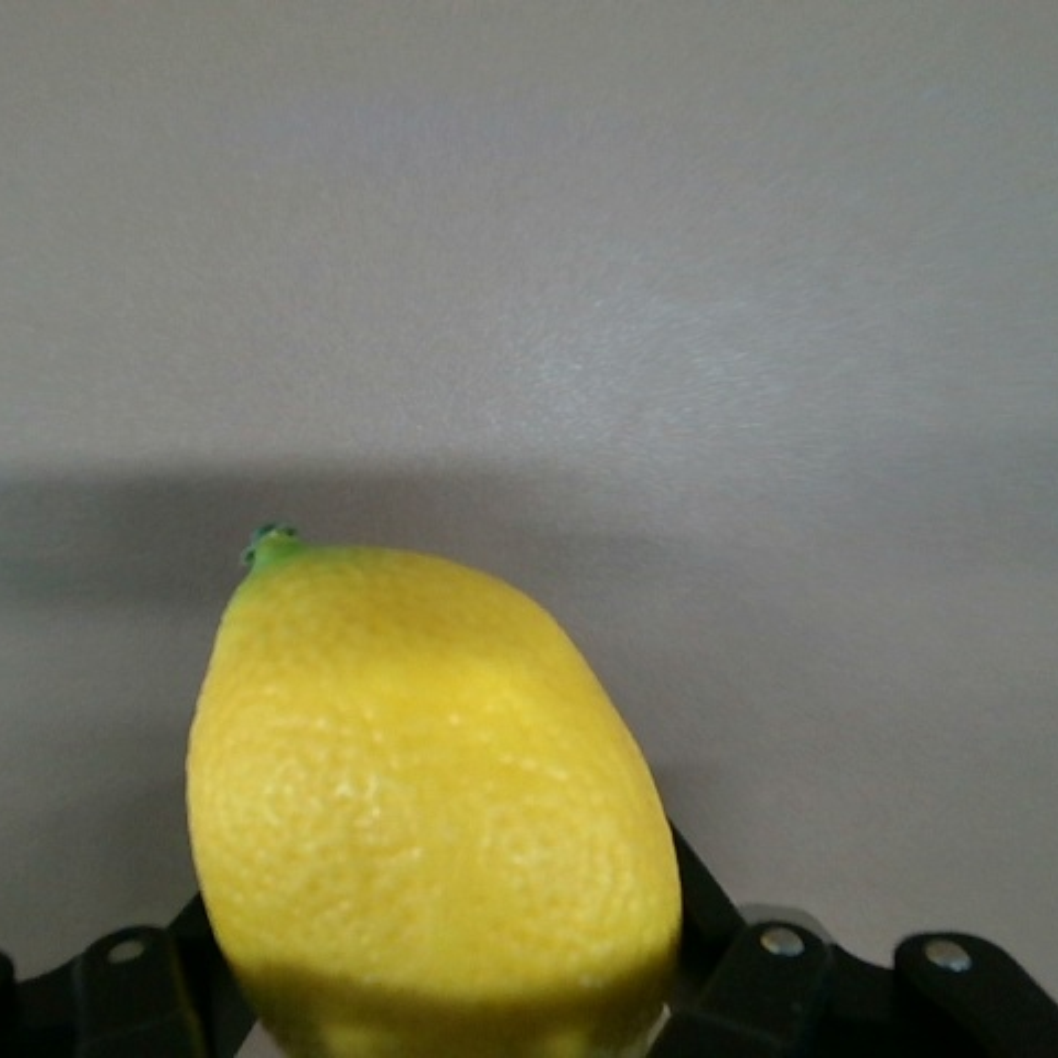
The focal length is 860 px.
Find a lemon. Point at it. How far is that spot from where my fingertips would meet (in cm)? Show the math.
Where the fingertips would meet: pixel (471, 843), depth ≈ 16.4 cm
Lemon: pixel (430, 843), depth ≈ 10.8 cm
Ahead = object depth − fingertip depth = 10.8 − 16.4 = -5.6 cm
Right of the fingertips ≈ -0.2 cm
Down from the fingertips ≈ -2.0 cm
Distance = √(ahead² + right² + down²) = √((-5.6)² + (-0.2)² + (-2.0)²) = 5.9 cm
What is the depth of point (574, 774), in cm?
11.3
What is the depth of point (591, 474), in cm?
17.7
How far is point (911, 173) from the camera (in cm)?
17.4
